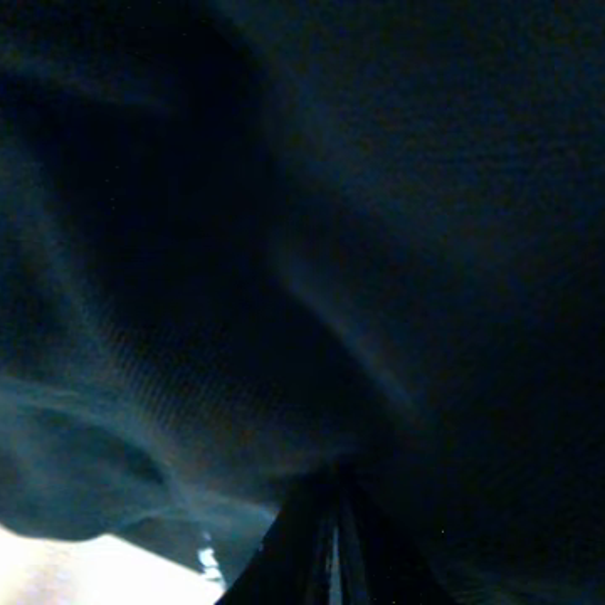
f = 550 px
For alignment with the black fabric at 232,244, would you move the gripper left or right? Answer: Left, judging by the image.
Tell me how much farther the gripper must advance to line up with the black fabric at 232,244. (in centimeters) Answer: 1.1 cm ahead.
